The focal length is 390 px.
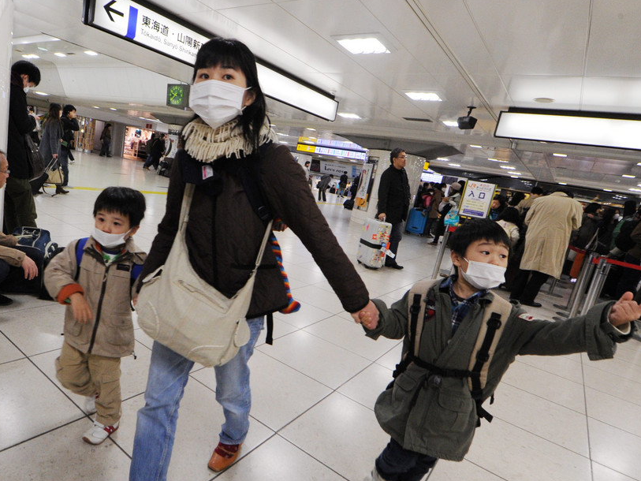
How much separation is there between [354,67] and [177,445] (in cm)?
559

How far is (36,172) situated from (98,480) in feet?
10.2

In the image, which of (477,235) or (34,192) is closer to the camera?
(477,235)

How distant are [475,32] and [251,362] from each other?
3992mm

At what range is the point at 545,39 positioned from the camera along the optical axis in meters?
4.18

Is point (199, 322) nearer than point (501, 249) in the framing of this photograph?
Yes

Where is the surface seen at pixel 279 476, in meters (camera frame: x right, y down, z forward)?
(-0.20, 1.08, 1.79)

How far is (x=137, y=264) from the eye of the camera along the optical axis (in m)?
1.71

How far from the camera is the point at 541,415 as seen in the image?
289 cm

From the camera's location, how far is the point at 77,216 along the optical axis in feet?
19.0

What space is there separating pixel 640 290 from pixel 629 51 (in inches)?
154

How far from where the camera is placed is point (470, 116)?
747 centimetres

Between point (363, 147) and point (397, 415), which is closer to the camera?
point (397, 415)

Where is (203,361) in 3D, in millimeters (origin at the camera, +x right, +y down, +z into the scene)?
(-371, 376, 1176)

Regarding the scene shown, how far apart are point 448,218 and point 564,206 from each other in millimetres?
1500

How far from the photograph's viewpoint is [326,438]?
2127 mm

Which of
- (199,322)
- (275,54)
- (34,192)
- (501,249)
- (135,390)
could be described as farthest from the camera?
(275,54)

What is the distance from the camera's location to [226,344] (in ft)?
3.99

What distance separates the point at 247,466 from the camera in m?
1.80

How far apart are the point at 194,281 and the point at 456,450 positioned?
3.85ft

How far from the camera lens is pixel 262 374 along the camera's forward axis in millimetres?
2599

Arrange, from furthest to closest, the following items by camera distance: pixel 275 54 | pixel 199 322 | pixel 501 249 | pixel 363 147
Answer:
pixel 363 147, pixel 275 54, pixel 501 249, pixel 199 322

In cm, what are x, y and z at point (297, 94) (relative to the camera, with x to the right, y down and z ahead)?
(-45, -262, 685)
